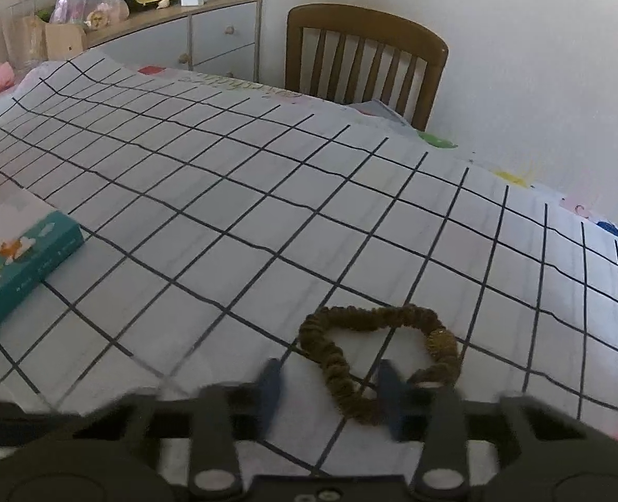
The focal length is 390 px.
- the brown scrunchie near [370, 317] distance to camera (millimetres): 186
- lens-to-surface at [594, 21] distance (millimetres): 601
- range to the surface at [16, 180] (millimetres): 272
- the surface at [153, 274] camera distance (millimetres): 206
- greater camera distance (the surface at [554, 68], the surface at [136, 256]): surface at [554, 68]
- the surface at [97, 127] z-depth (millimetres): 335
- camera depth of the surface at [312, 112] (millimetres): 365
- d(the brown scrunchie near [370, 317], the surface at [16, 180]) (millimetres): 323
